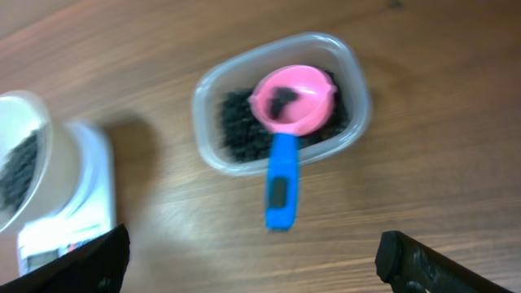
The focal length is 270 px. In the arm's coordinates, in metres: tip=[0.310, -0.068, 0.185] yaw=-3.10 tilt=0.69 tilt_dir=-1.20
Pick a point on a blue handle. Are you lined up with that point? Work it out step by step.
Blue handle: at (282, 166)
Where the gripper would land, going straight down: (295, 223)
Offset right in the image ≈ -0.010 m
Offset up in the image ≈ 0.043 m
Image right, in the arm's axes = (cos(yaw), sin(yaw)) = (cos(-3.10), sin(-3.10)) = (-0.999, -0.042)
Image up, in the arm's axes = (-sin(yaw), cos(yaw)) = (0.042, -0.999)
Move = offset right × image right + offset up × image up = -0.010 × (-0.999, -0.042) + 0.043 × (0.042, -0.999) = (0.012, -0.043) m
New position = tip + move = (0.310, -0.068) + (0.012, -0.043) = (0.322, -0.111) m
Length of the move = √(0.012² + (-0.043)²) = 0.045 m
Lined up (within 0.02 m)? 0.045 ≥ 0.02, so no
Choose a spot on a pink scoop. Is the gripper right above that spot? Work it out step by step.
Pink scoop: at (303, 76)
Where the gripper would land, going straight down: (295, 223)
Offset right in the image ≈ 0.005 m
Offset up in the image ≈ 0.141 m
Image right, in the arm's axes = (cos(yaw), sin(yaw)) = (cos(-3.10), sin(-3.10)) = (-0.999, -0.042)
Image up, in the arm's axes = (-sin(yaw), cos(yaw)) = (0.042, -0.999)
Move = offset right × image right + offset up × image up = 0.005 × (-0.999, -0.042) + 0.141 × (0.042, -0.999) = (0.001, -0.141) m
New position = tip + move = (0.310, -0.068) + (0.001, -0.141) = (0.311, -0.209) m
Length of the move = √(0.001² + (-0.141)²) = 0.141 m
Lined up (within 0.02 m)? 0.141 ≥ 0.02, so no
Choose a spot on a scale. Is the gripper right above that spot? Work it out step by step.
Scale: at (53, 235)
Where the gripper would land, going straight down: (295, 223)
Offset right in the image ≈ -0.337 m
Offset up in the image ≈ -0.031 m
Image right, in the arm's axes = (cos(yaw), sin(yaw)) = (cos(-3.10), sin(-3.10)) = (-0.999, -0.042)
Image up, in the arm's axes = (-sin(yaw), cos(yaw)) = (0.042, -0.999)
Move = offset right × image right + offset up × image up = -0.337 × (-0.999, -0.042) + (-0.031) × (0.042, -0.999) = (0.335, 0.045) m
New position = tip + move = (0.310, -0.068) + (0.335, 0.045) = (0.645, -0.023) m
Length of the move = √(0.335² + 0.045²) = 0.338 m
Lined up (within 0.02 m)? 0.338 ≥ 0.02, so no
